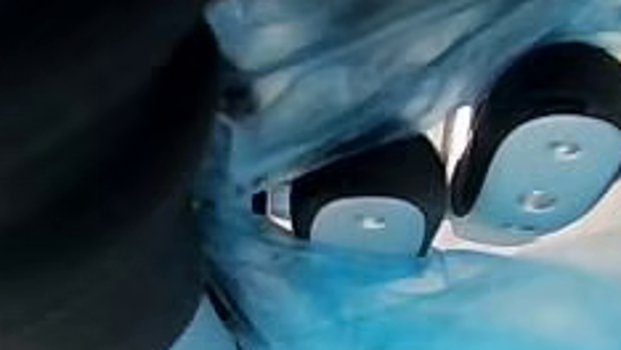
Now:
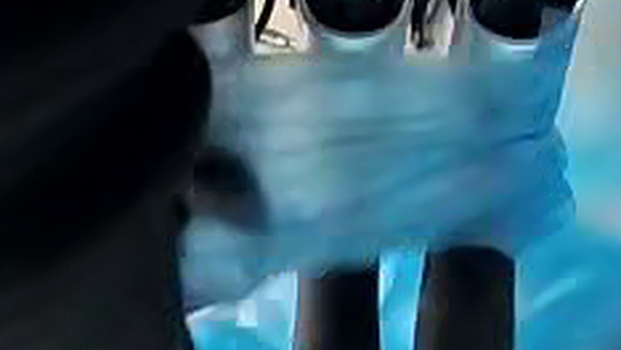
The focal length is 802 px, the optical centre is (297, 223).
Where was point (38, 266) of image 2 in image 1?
on the gripper
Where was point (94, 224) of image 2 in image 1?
on the gripper
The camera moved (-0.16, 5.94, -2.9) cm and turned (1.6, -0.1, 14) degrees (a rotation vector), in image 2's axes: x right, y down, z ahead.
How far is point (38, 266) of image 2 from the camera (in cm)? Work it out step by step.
In image 1: it moves with the camera, so can't triangulate
Depth by eye ≈ 6.7 cm
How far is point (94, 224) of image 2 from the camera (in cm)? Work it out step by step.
In image 1: it moves with the camera, so can't triangulate
Depth by eye ≈ 6.8 cm
